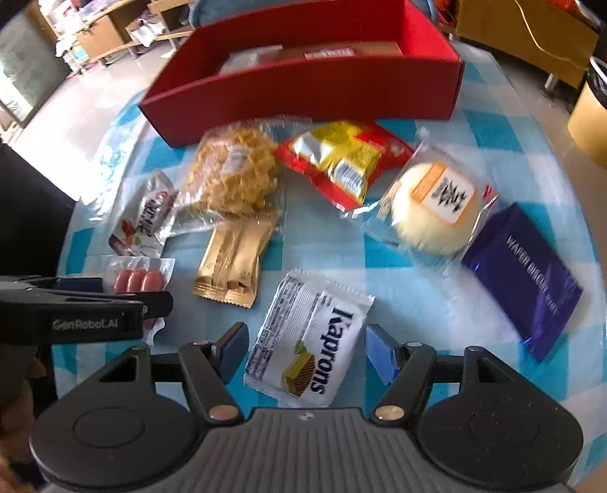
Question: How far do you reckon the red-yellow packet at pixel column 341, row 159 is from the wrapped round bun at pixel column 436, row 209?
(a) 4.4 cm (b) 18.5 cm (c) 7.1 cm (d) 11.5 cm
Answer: c

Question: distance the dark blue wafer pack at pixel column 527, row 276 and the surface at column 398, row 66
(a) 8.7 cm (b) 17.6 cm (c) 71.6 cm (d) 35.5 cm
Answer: b

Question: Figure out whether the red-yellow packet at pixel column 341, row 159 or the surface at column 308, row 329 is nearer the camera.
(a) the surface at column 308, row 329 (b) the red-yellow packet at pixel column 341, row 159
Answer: a

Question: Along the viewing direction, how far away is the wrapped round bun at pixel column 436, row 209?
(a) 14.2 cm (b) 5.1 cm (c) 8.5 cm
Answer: a

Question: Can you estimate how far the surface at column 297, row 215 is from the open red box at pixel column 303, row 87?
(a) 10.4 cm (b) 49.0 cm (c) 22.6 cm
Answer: a

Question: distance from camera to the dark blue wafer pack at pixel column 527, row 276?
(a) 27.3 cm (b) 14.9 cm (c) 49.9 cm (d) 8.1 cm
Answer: b

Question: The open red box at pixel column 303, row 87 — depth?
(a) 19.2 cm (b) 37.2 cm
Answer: a

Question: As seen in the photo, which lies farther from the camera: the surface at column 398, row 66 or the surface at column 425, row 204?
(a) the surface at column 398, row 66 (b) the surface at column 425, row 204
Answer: a

